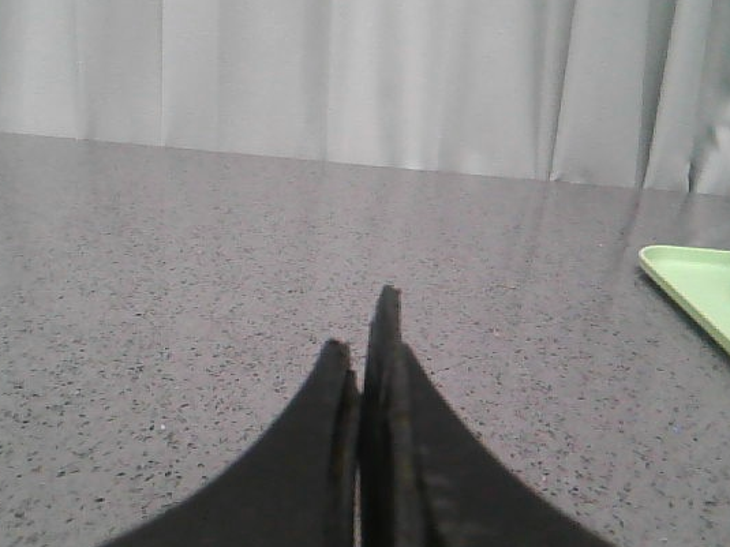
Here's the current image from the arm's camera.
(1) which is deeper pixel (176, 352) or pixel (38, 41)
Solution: pixel (38, 41)
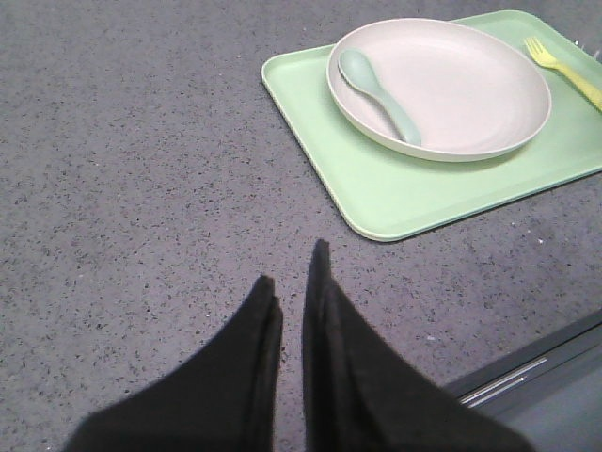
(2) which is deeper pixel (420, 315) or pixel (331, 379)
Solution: pixel (420, 315)
